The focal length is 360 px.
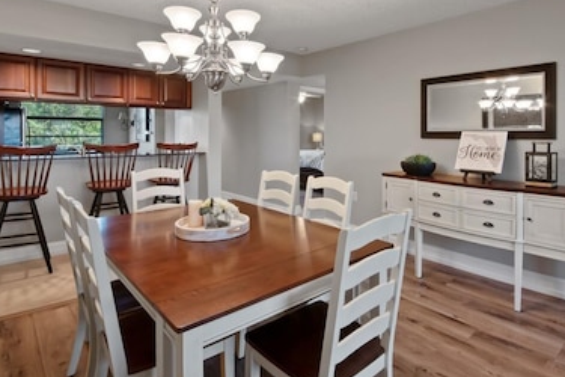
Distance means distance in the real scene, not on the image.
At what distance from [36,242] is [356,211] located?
321 cm

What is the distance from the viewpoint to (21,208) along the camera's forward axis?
3.61m

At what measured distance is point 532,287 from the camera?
9.23 ft

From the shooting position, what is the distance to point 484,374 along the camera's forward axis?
1.92m

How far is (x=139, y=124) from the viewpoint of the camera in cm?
601

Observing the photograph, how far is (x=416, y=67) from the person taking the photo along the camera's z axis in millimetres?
3348

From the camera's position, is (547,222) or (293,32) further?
(293,32)

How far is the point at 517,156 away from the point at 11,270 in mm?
4403

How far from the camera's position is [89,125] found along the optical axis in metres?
6.13

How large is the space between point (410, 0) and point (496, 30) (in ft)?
2.62

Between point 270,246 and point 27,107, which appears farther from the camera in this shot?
point 27,107

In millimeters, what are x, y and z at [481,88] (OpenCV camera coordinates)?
(1738, -878, 2885)

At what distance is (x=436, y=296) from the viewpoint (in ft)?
9.10

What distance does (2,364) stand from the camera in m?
2.17

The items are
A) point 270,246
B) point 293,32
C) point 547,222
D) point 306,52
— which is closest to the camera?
point 270,246

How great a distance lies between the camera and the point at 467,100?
117 inches

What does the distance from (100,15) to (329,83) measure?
249 cm

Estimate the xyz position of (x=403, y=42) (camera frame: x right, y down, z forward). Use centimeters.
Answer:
(126, -151, 343)

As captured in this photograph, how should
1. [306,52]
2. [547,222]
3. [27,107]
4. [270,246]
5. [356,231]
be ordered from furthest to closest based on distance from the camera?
[27,107]
[306,52]
[547,222]
[270,246]
[356,231]

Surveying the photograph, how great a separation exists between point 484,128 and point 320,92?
443cm

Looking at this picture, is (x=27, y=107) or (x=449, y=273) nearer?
(x=449, y=273)

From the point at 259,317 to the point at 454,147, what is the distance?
2.63 metres

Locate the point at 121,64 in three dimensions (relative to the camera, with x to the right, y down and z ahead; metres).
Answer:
(-1.76, -1.41, 3.99)
